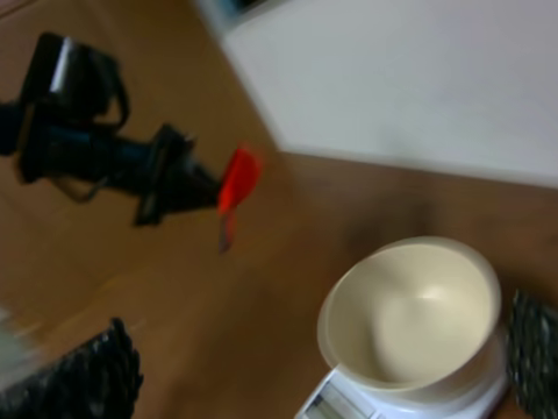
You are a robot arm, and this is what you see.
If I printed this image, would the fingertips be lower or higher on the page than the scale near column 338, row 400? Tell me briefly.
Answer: In the image, the fingertips appear higher than the scale near column 338, row 400.
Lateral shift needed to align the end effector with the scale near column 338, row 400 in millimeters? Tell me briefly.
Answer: About 32 millimetres right, I think.
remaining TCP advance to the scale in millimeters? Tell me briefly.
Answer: Looks like 209 millimetres.
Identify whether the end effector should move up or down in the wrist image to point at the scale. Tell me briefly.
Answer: Shift down.
